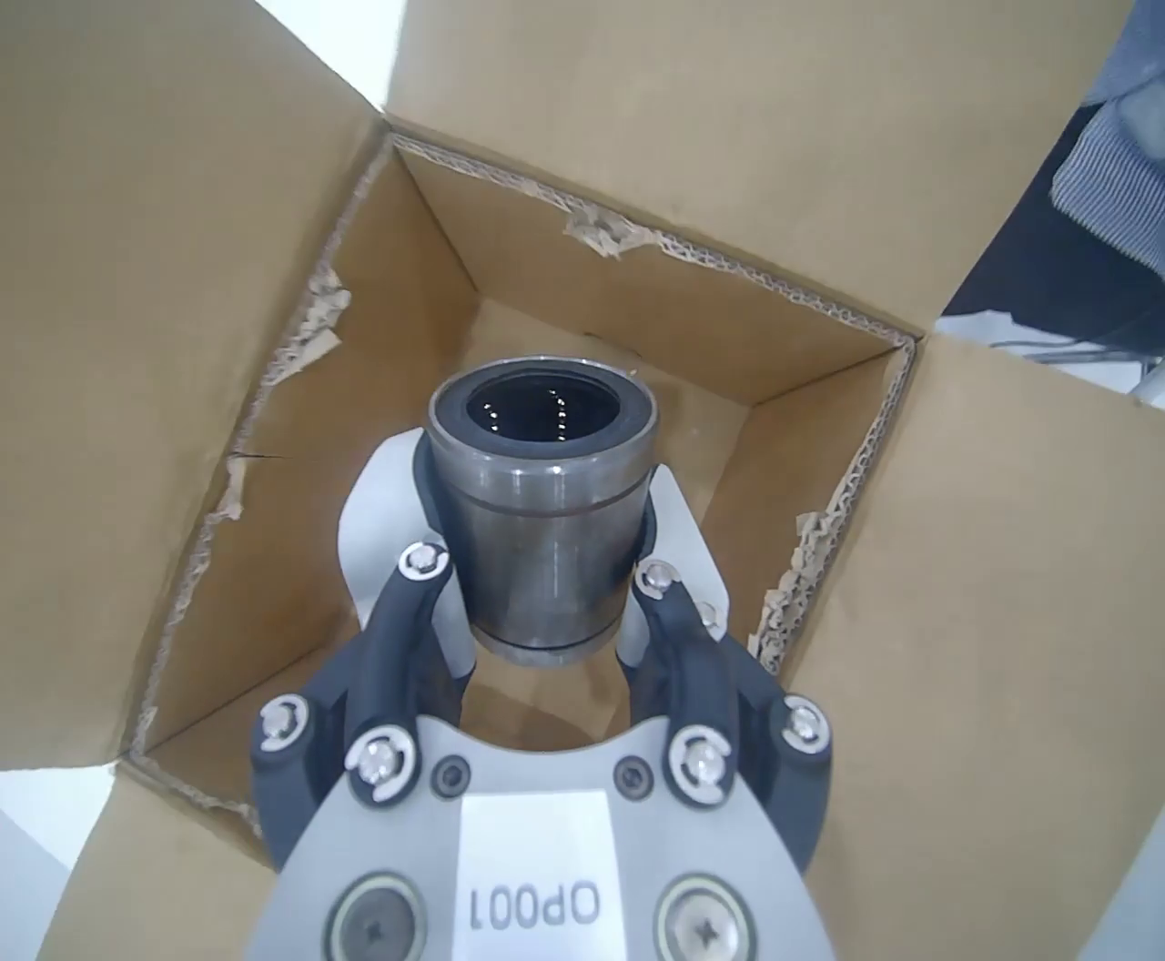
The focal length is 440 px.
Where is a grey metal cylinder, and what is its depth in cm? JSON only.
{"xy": [541, 535], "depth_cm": 9.1}
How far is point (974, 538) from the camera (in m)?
0.126
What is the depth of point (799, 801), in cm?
6.1
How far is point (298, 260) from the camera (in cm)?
16.7
